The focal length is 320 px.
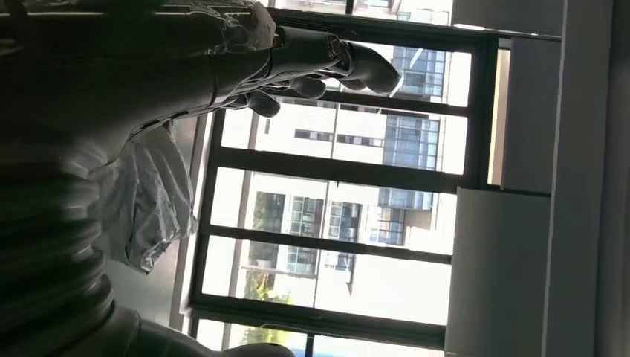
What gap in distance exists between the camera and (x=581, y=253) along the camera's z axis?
1.55 m

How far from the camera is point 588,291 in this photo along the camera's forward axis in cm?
152.8

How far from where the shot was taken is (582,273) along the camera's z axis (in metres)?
1.54

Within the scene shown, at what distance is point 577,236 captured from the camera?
5.148 feet
